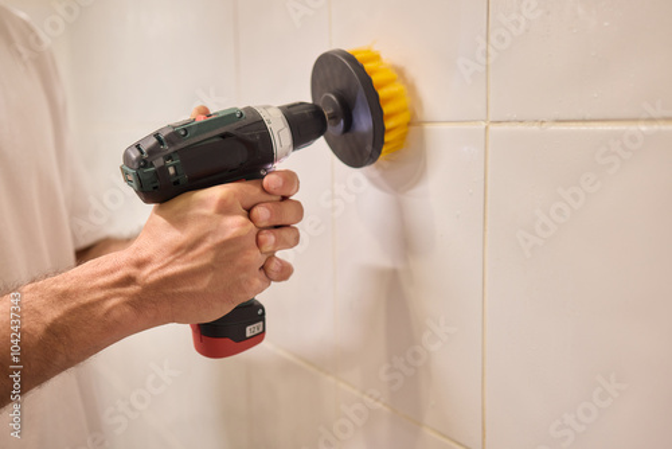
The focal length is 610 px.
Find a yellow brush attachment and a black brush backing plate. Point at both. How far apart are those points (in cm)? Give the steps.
Yellow brush attachment: at (387, 98), depth ≈ 51.1 cm
Black brush backing plate: at (352, 105), depth ≈ 52.1 cm
Difference across the image ≈ 2.9 cm
Depth difference = 52.1 - 51.1 = 1.0 cm
Total distance = √(difference across the image² + depth difference²) = √(2.9² + 1.0²) = 3.1 cm
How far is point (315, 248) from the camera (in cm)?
65.2
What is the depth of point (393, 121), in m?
0.509
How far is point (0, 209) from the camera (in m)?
0.669
